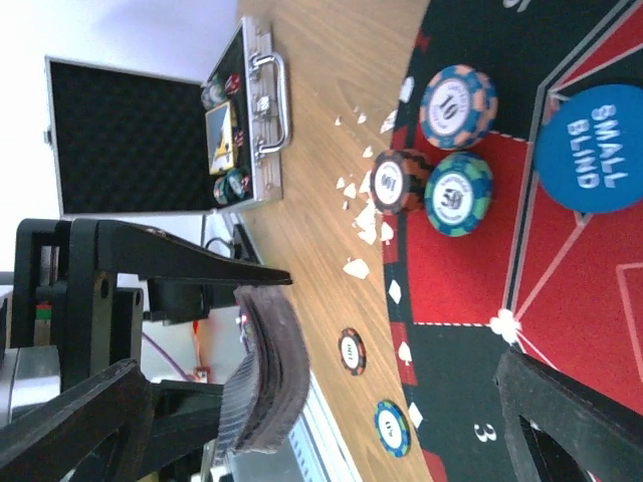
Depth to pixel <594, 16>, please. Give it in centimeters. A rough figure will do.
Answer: Approx. 15 cm
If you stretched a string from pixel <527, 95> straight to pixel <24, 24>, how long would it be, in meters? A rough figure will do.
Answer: Approx. 0.63 m
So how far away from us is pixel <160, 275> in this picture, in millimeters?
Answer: Approx. 151 mm
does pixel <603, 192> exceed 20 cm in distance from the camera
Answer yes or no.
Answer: No
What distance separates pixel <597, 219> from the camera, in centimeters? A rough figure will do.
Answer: Approx. 16 cm
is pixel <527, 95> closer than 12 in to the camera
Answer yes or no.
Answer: Yes
